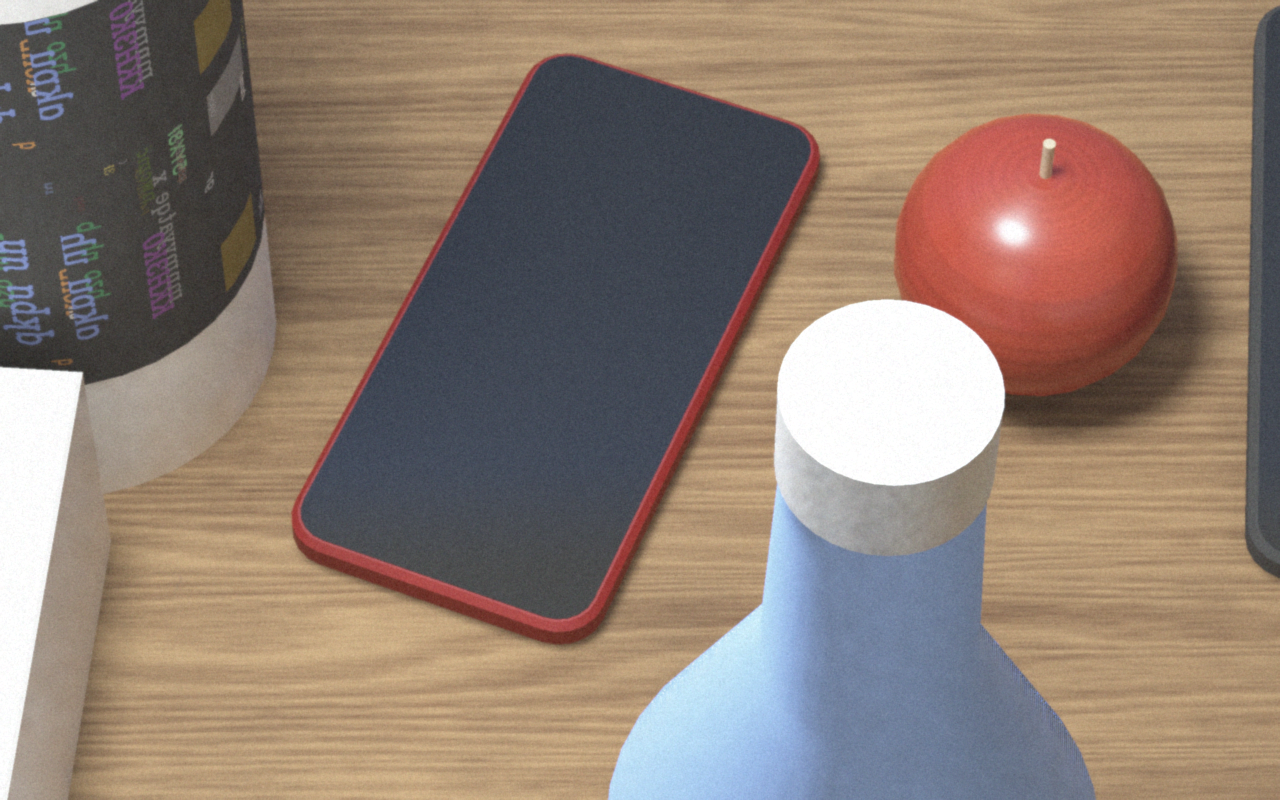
(1) For pixel x=950, y=548 and pixel x=354, y=468, which is farther from the camera?
Solution: pixel x=354, y=468
(2) How much distance lies between pixel x=354, y=468 and the phone @ x=557, y=349, point to point? Report lengths in inches. Digits only.
Solution: 2.1
(3) If I'm looking through this camera, how far away is the phone @ x=557, y=349? Report lengths in inches. Digits only.
Solution: 37.5
(4) What is the distance between the camera and pixel x=314, y=370? Report lengths in inches. Digits only.
Solution: 37.8
(5) If I drew a straight line from pixel x=770, y=243 to pixel x=718, y=11, how long would it be? Report lengths in inches. Digits only.
Solution: 2.9
(6) Depth estimate for pixel x=575, y=528, please. Report lengths in inches. Digits only.
Solution: 36.5
